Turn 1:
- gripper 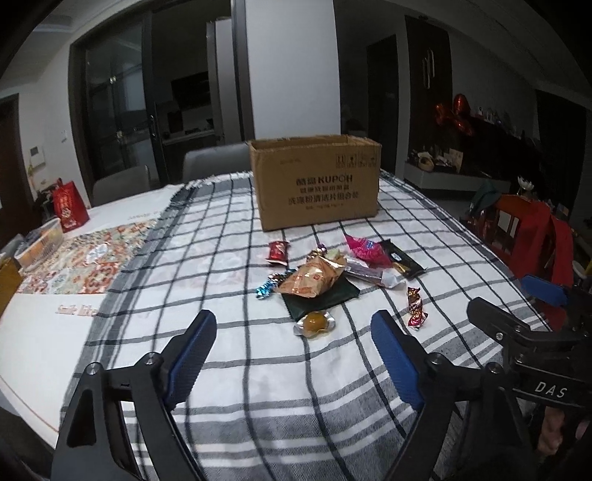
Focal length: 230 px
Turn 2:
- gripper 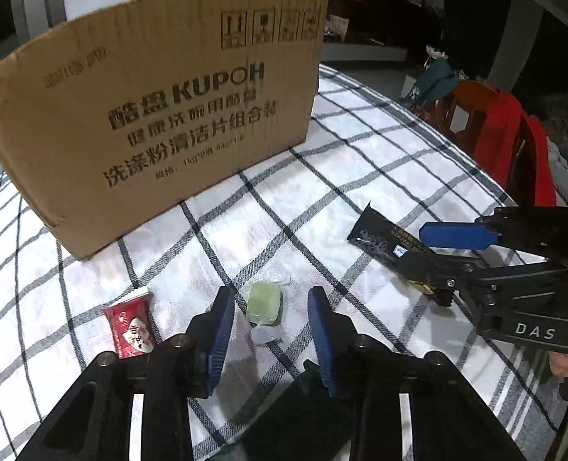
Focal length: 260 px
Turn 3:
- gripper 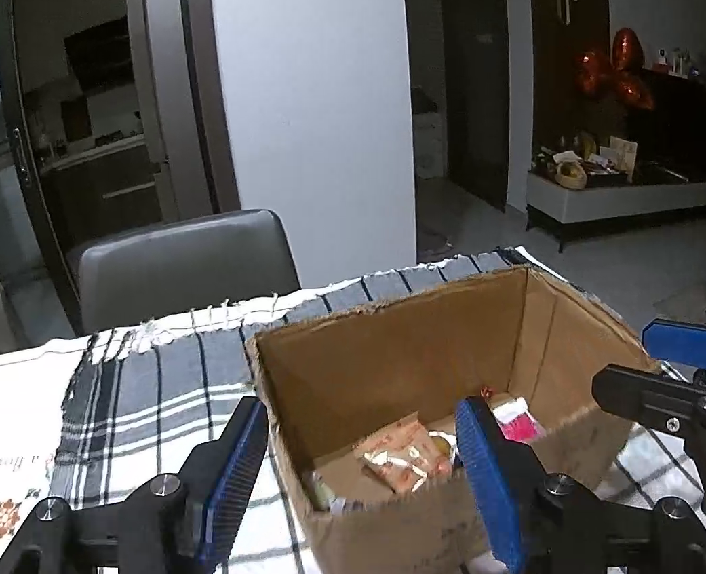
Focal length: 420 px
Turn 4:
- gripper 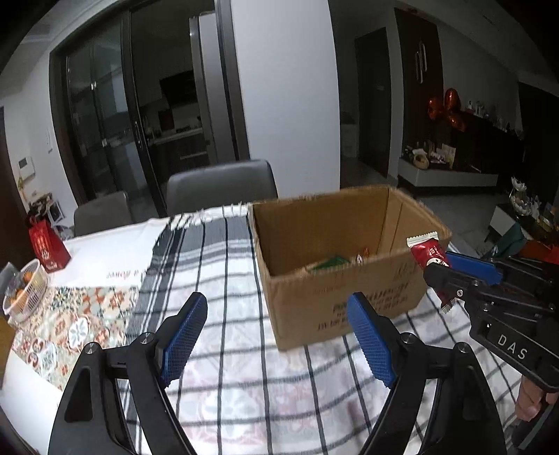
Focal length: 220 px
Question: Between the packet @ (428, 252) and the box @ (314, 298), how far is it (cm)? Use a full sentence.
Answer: As the crow flies, the box @ (314, 298) to the packet @ (428, 252) is 11.3 centimetres.

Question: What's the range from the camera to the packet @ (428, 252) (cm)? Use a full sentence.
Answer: The packet @ (428, 252) lies at roughly 13.6 centimetres from the camera.

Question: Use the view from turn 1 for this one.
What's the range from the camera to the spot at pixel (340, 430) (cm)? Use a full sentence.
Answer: The distance between the lens and the spot at pixel (340, 430) is 15.0 centimetres.

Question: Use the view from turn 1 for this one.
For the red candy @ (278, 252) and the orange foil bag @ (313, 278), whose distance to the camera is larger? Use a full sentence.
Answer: As for the red candy @ (278, 252) and the orange foil bag @ (313, 278), the farther away is the red candy.

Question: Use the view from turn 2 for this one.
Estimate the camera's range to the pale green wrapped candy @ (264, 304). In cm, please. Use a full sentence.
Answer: The camera is separated from the pale green wrapped candy @ (264, 304) by 14.2 centimetres.

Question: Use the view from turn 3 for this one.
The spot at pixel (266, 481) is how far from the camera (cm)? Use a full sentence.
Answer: Measured from the camera, the spot at pixel (266, 481) is 34.0 centimetres away.

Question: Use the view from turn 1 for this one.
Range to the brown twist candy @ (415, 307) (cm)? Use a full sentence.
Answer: The brown twist candy @ (415, 307) has a depth from the camera of 24.0 centimetres.

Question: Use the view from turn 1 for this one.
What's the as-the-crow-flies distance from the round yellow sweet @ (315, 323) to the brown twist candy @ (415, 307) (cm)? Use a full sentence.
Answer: distance from the round yellow sweet @ (315, 323) to the brown twist candy @ (415, 307) is roughly 12.3 centimetres

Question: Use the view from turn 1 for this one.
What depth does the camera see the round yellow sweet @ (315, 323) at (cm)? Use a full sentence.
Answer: The estimated depth of the round yellow sweet @ (315, 323) from the camera is 23.8 centimetres.

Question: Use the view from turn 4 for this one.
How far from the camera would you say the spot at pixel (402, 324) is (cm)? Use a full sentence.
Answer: Looking through the camera, the spot at pixel (402, 324) is about 27.5 centimetres away.

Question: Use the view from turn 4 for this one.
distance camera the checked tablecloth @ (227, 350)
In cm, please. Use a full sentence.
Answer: From the lens, the checked tablecloth @ (227, 350) is about 27.8 centimetres away.

